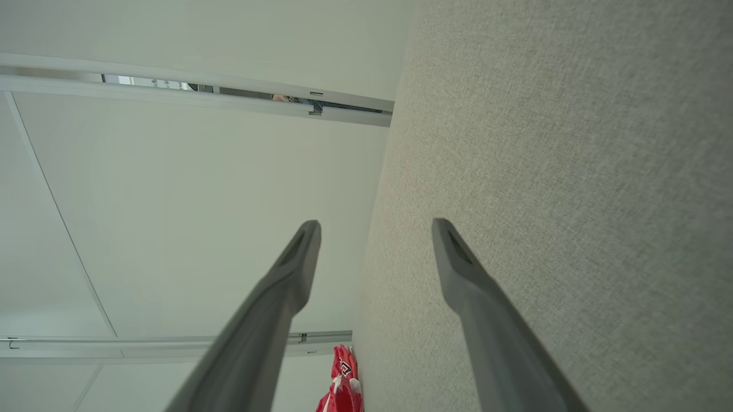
closest between the spot at pixel 491,308 and the spot at pixel 70,68 ... spot at pixel 491,308
the spot at pixel 265,196 camera depth (inches) ... 35.9
camera range to the spot at pixel 638,277 (inches) ... 4.7
measured depth of the spot at pixel 55,272 (inches) ... 35.8
